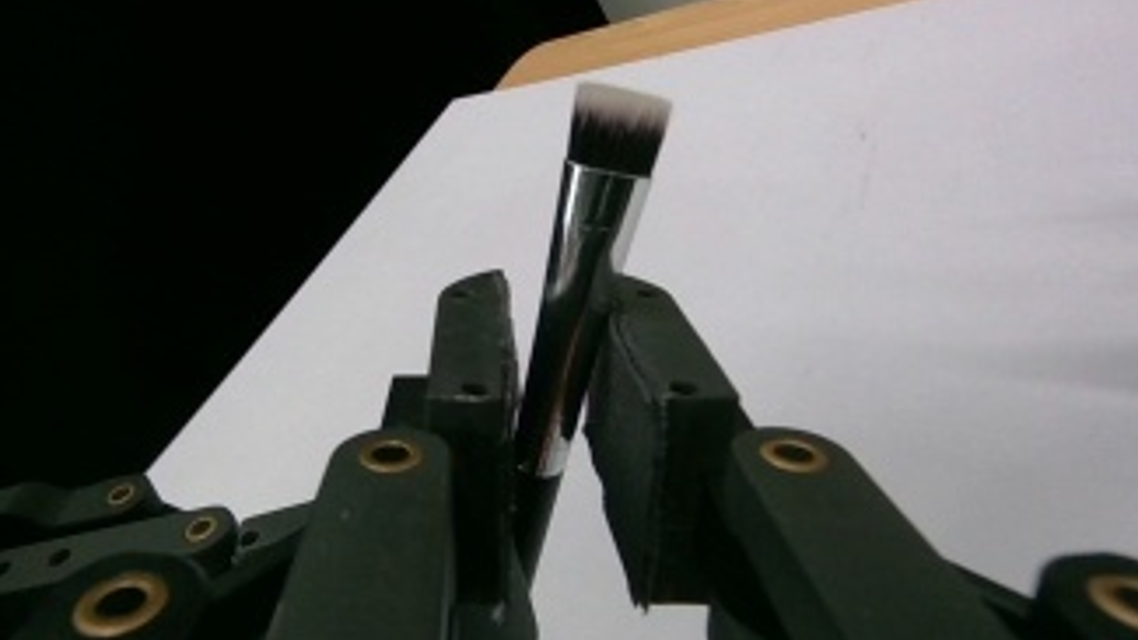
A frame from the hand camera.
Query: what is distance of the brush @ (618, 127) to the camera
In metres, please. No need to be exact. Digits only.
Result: 0.08
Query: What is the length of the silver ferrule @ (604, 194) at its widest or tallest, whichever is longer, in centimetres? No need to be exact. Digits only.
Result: 4
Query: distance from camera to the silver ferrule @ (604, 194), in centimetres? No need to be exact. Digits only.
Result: 8
